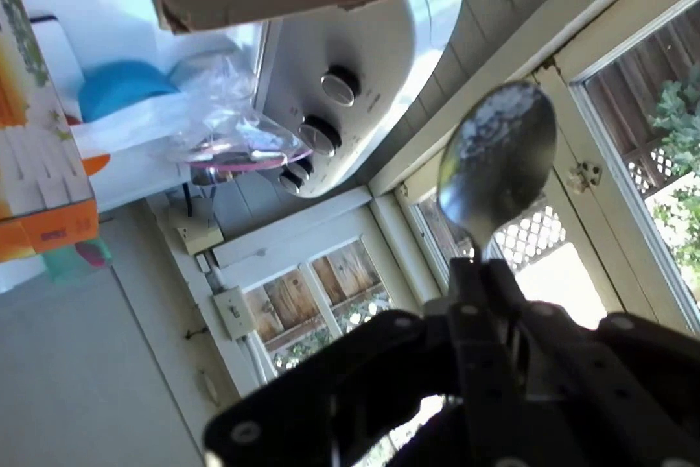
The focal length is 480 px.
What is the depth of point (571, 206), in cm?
78.9
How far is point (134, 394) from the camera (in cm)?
110.5
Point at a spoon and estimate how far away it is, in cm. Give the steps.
Position in the image: (498, 157)
Edge pixels: (446, 217), (550, 103)
Span in the image = sqrt((550 - 446)**2 + (217 - 103)**2) = 154 px
Actual span ~ 4.7 cm
Depth = focal length * actual span / span in the image = 480 * 4.7 / 154 = 14.6 cm
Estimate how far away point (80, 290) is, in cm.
110.7
